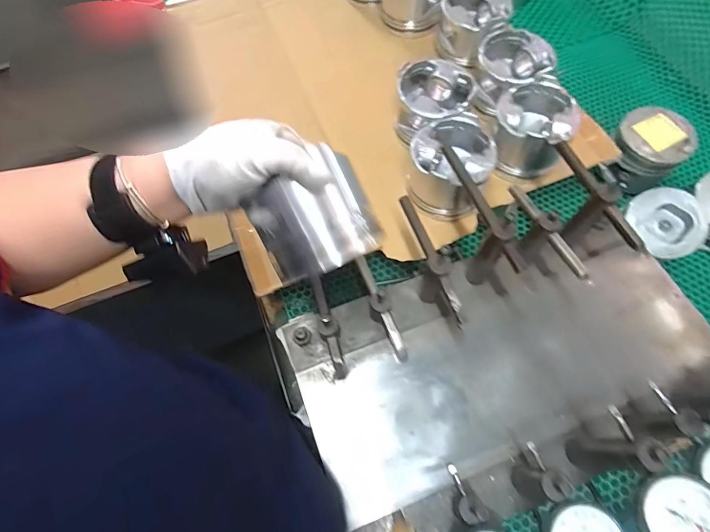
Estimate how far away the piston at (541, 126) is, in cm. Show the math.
Endpoints: (530, 82), (530, 179)
Physical size ~ 13.0 cm
Apparent size = 179 - 82 = 97 px
Focal length ~ 380 px
Depth = focal length * physical size / apparent size = 380 * 13.0 / 97 = 50.9 cm
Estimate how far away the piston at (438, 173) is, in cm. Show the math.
Endpoints: (453, 114), (453, 219)
Physical size ~ 13.6 cm
Apparent size = 219 - 114 = 105 px
Depth = focal length * physical size / apparent size = 380 * 13.6 / 105 = 49.2 cm
